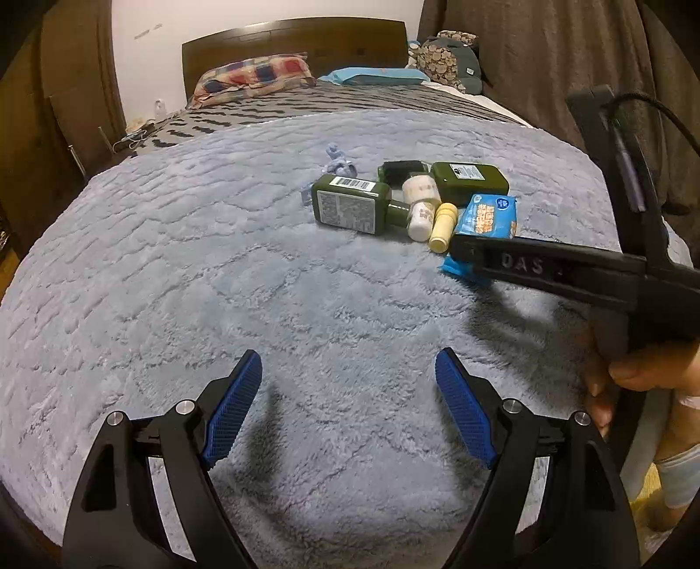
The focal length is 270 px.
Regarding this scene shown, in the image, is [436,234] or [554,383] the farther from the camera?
[436,234]

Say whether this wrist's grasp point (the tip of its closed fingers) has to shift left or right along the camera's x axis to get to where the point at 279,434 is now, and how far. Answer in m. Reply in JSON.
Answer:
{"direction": "left", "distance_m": 0.035}

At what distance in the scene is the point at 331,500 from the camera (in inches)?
3.74

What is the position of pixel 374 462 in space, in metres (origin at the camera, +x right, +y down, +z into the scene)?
(0.011, 0.085, 0.107)

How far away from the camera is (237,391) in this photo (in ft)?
0.289

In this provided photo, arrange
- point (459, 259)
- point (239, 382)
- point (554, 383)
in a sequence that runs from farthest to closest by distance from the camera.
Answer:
point (459, 259), point (554, 383), point (239, 382)

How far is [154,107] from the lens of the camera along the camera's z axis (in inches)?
45.58

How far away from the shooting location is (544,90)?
67.5cm

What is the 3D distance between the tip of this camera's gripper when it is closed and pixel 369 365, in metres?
0.018

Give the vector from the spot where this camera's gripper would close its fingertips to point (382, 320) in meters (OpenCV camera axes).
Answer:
(0.019, -0.012, 0.031)

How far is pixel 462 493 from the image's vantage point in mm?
93

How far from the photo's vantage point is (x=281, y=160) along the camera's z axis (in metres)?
0.349

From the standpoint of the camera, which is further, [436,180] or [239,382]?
[436,180]

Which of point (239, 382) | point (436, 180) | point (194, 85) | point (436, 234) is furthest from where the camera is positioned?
point (194, 85)

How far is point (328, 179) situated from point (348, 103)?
2.213ft

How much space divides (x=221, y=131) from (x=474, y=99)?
1.209m

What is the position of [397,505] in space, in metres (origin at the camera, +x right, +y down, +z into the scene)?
(0.022, 0.105, 0.093)

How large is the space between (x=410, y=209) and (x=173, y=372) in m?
0.214

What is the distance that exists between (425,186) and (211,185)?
0.851 feet

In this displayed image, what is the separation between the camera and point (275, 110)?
2.390 feet

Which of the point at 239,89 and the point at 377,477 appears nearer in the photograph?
the point at 377,477

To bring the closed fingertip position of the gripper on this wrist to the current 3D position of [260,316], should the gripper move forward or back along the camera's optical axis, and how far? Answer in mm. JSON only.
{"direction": "forward", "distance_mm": 33}

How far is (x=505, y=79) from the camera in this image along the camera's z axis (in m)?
0.874

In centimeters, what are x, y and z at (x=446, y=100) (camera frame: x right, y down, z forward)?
(41.1, -78.4, 91.5)

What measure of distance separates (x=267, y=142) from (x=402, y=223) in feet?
1.122

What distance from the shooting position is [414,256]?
20.1cm

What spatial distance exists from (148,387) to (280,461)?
0.308ft
